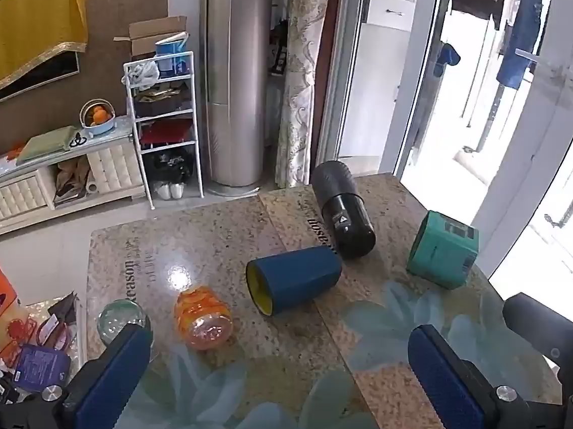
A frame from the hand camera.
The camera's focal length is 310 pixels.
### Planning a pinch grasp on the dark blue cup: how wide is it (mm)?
About 68 mm

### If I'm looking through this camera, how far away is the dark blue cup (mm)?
About 371 mm

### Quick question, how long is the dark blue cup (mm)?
About 129 mm

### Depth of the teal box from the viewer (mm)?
About 406 mm

